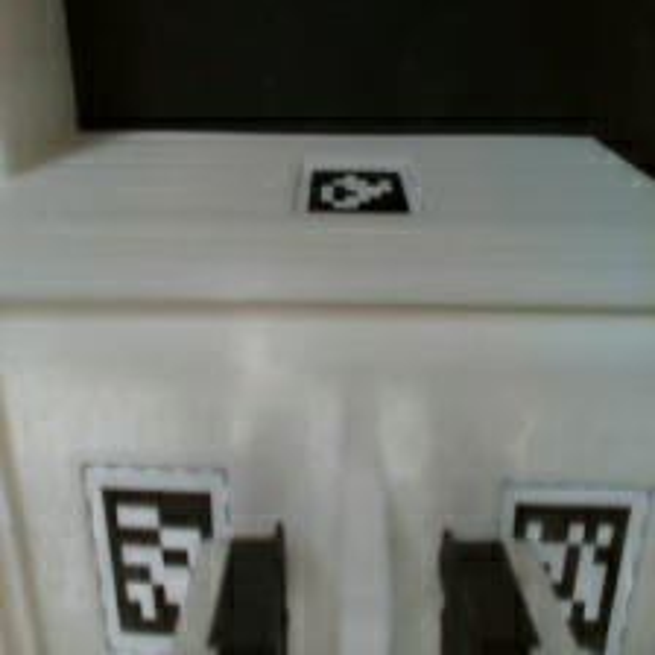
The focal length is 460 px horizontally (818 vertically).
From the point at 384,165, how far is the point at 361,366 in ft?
0.111

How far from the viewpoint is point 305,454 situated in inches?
3.06

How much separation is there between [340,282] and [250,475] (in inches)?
0.98

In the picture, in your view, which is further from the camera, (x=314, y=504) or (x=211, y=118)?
(x=211, y=118)

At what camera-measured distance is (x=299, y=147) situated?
0.107 m

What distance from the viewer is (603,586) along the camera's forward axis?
3.29 inches

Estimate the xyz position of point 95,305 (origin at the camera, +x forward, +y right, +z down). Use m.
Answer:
(0.072, -0.037, -0.001)

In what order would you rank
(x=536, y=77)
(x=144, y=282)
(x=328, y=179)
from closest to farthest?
1. (x=144, y=282)
2. (x=328, y=179)
3. (x=536, y=77)

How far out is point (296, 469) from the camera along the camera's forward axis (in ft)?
0.258

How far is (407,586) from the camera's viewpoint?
3.30 inches

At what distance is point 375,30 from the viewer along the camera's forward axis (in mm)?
116

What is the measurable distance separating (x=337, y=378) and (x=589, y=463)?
4.3 centimetres

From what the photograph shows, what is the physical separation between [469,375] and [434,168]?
1.31 inches

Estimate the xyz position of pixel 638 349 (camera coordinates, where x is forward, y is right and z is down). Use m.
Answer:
(0.073, 0.048, 0.002)

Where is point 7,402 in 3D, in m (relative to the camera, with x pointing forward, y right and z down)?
(0.076, -0.054, 0.007)

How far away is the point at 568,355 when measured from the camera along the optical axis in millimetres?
73

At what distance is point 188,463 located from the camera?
79mm

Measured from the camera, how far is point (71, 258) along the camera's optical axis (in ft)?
0.242

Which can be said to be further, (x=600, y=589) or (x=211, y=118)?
(x=211, y=118)

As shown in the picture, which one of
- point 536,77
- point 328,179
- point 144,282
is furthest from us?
point 536,77

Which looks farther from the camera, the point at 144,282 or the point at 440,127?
the point at 440,127
